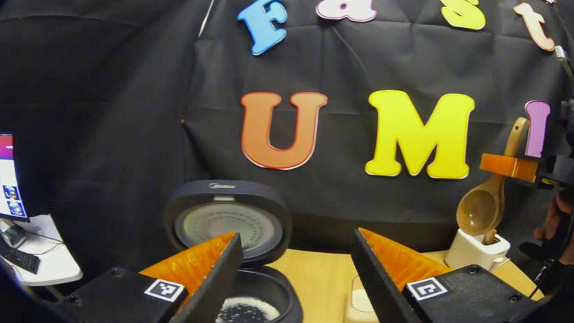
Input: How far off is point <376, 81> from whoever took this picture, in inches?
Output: It's about 22.1 inches away.
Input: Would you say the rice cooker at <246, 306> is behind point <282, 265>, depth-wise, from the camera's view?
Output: No
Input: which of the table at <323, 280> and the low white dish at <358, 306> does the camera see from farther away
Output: The table, it's more distant.
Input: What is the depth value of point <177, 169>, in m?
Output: 0.859 metres or so.
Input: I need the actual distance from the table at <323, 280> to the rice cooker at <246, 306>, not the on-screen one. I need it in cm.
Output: My estimate is 24.3 centimetres.
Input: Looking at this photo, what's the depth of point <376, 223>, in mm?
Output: Maybe 615 millimetres.
